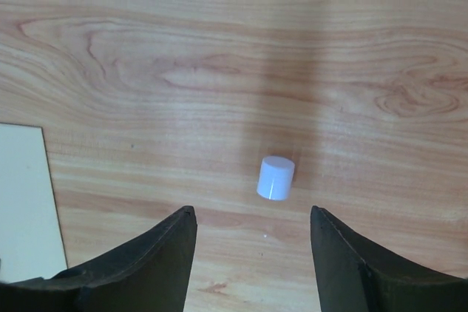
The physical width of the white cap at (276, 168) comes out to 2 centimeters.
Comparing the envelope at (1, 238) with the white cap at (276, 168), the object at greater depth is the envelope.
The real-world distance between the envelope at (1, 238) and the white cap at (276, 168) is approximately 22 centimeters.
